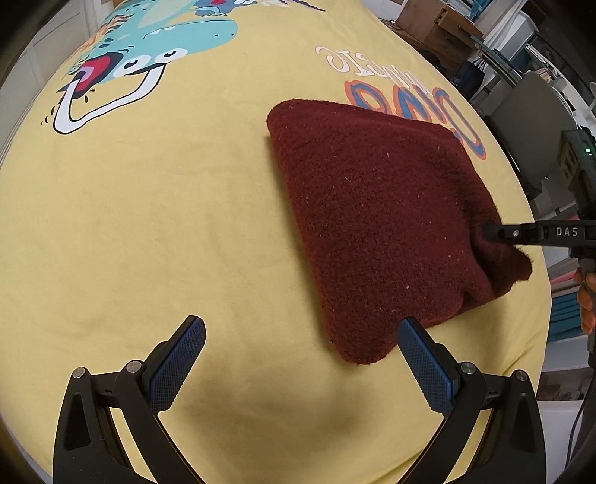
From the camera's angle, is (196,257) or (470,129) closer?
(196,257)

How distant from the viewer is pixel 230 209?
196 millimetres

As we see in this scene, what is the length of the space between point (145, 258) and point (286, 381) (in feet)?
0.519

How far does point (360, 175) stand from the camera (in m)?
0.163

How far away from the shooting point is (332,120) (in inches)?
6.96

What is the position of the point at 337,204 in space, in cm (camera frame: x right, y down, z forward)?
(2.7, -3.4, 16.3)

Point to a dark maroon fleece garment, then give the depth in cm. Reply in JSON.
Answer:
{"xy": [376, 223], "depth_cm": 15.7}

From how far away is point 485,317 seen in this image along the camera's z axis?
22.3 centimetres

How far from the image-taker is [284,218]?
0.668ft

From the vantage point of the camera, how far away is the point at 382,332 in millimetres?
147

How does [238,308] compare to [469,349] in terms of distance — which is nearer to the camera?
[238,308]

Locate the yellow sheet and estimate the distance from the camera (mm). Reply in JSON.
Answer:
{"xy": [148, 223], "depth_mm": 177}

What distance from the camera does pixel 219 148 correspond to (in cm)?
21.1

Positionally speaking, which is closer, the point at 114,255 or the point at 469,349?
the point at 114,255

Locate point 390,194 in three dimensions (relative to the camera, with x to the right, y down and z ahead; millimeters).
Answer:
(69, -44, 162)

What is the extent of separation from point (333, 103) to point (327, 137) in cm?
6.3

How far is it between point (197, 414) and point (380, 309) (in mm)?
169

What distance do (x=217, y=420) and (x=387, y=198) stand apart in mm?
223

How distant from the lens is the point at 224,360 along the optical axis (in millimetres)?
160
